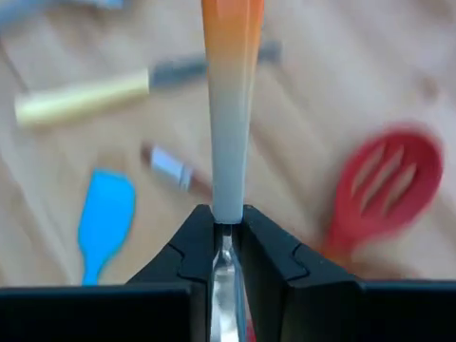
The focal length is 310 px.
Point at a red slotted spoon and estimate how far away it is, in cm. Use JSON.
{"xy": [384, 185], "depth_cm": 21.2}
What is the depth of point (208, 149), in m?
0.236
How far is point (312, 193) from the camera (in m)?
0.224
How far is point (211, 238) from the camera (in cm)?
7.9
